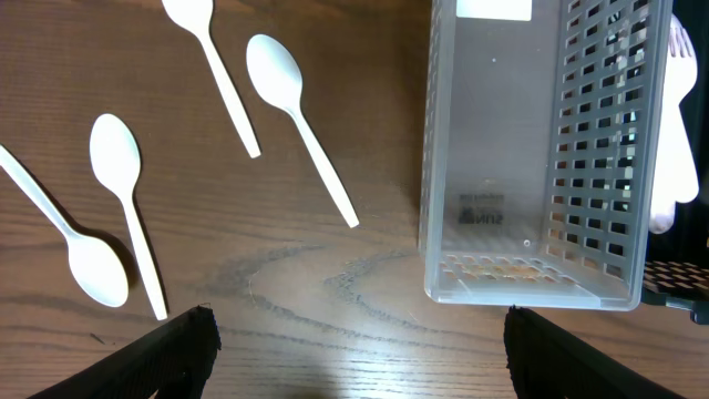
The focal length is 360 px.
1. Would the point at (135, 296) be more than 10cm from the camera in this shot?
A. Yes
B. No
A
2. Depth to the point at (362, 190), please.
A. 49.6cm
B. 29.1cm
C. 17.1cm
B
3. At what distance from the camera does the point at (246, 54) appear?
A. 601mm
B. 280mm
B
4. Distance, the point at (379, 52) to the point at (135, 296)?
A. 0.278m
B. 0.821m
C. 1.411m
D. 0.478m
A
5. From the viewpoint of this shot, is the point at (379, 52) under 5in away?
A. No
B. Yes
A
